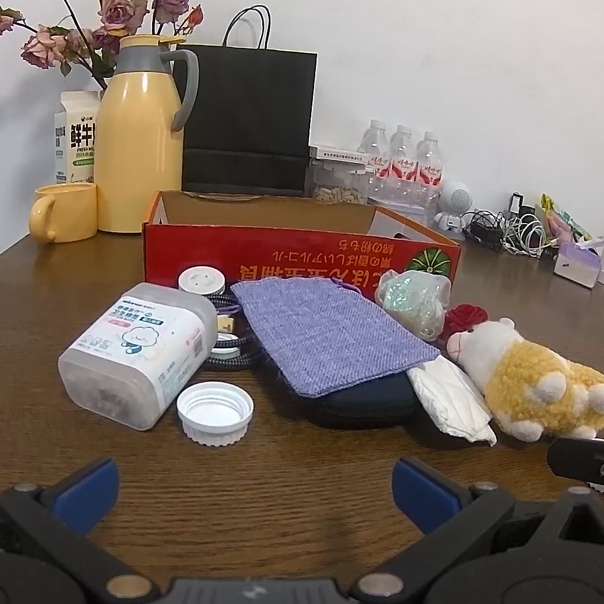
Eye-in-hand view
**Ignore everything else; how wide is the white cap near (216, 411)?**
roughly 4.0 cm

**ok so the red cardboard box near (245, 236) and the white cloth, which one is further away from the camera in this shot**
I think the red cardboard box.

